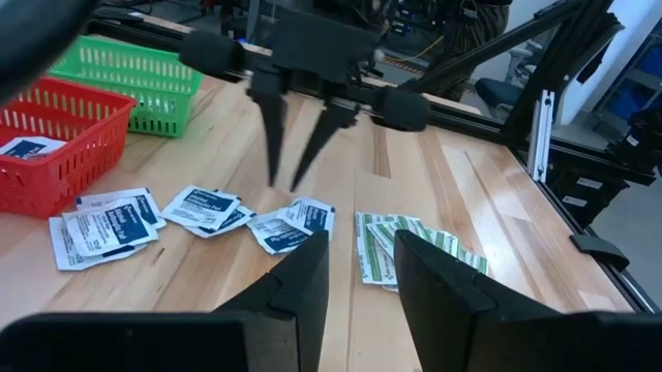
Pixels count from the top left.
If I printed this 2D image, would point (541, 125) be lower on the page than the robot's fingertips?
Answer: No.
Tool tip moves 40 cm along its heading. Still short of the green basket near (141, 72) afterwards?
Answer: no
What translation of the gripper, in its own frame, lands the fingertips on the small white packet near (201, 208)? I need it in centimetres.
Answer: You'd move 11.9 cm left, 5.3 cm down and 15.6 cm forward.
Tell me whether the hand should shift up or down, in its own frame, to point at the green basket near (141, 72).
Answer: To aim directly at the green basket near (141, 72), the end effector must shift, in its own frame, up.
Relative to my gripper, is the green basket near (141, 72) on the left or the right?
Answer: Left, judging by the image.
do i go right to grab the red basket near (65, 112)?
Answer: no
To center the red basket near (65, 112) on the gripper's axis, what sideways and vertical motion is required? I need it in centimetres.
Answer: The alignment correction needed for the red basket near (65, 112) in the gripper's frame is 24.3 cm left and 2.0 cm up.
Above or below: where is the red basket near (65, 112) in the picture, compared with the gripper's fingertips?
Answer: The red basket near (65, 112) appears above the gripper's fingertips in the picture.
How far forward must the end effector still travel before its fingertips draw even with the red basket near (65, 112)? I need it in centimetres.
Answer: 19.5 cm more.
